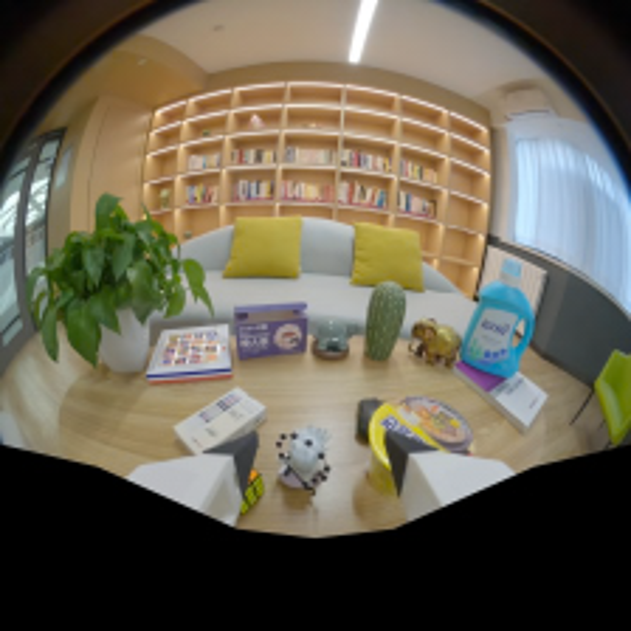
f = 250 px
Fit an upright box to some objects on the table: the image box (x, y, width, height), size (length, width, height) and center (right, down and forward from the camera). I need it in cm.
white spotted figurine: [276, 425, 54, 68], [6.2, 4.6, 10.0], [-1.2, 18.1, 26.1] cm

